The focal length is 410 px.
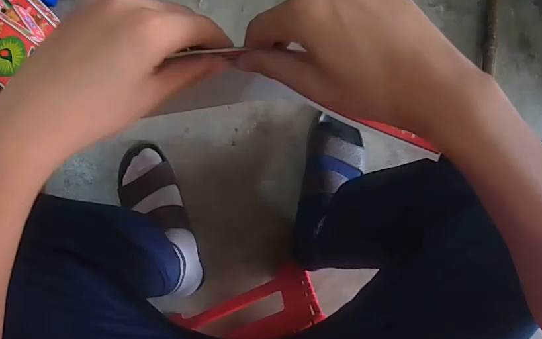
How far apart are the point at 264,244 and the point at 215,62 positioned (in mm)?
514

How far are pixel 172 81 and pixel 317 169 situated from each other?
457mm

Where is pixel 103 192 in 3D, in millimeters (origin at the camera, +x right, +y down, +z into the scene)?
(-288, 36, 664)

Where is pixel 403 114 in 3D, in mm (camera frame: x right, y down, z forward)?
(71, -30, 210)

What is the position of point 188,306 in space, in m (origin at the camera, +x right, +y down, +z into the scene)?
(-0.149, 0.250, 0.707)

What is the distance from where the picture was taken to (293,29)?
206 millimetres

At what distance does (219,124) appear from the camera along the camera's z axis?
68.9 centimetres

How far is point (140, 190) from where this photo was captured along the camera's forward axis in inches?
26.10

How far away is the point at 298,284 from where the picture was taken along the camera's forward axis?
25.32 inches

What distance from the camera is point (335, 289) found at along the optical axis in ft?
2.37

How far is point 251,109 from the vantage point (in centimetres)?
68.8

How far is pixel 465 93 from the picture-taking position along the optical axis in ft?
0.63

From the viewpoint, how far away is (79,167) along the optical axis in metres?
0.67

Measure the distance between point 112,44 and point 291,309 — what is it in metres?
0.51

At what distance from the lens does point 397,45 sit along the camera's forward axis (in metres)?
0.20
